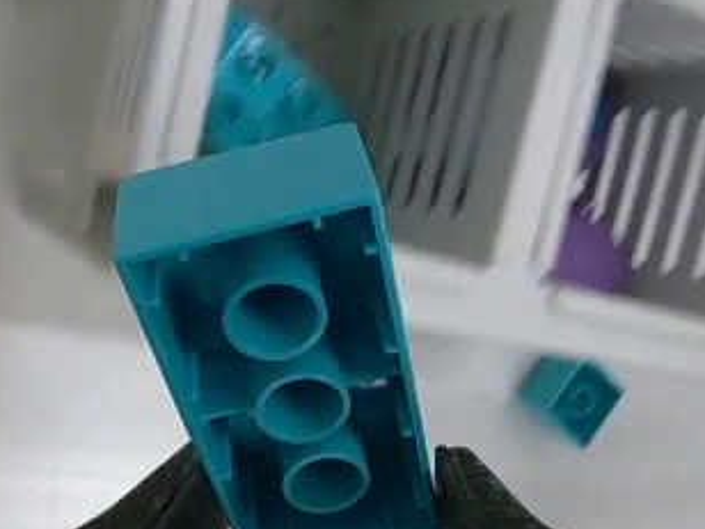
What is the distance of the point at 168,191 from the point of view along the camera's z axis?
10.4 centimetres

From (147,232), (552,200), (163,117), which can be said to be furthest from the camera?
(552,200)

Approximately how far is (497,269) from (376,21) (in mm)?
112

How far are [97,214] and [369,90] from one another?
9.6cm

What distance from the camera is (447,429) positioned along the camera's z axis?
1.219 feet

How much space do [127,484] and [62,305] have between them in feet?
0.22

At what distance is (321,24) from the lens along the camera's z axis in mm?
297

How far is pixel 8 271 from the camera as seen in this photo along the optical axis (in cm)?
28.6

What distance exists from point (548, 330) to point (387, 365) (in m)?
0.12

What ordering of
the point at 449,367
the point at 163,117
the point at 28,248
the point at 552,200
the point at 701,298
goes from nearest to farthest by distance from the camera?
the point at 163,117, the point at 552,200, the point at 701,298, the point at 28,248, the point at 449,367

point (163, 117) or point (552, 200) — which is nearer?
point (163, 117)

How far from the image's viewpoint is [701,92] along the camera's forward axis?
0.28m

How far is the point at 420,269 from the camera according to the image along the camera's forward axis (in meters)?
0.20

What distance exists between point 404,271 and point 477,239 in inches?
1.01

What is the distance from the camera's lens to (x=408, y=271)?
201 mm

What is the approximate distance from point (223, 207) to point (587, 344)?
152mm

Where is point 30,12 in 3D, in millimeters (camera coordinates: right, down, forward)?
(-97, -75, 281)

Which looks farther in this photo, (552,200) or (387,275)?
(552,200)

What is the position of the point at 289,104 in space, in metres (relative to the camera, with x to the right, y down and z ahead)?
(-0.017, -0.044, 0.256)

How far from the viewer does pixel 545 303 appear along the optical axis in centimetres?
22.1

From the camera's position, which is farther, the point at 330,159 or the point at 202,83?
the point at 202,83

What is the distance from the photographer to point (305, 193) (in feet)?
0.33

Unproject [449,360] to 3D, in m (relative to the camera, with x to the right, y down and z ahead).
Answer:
(0.040, 0.040, 0.368)
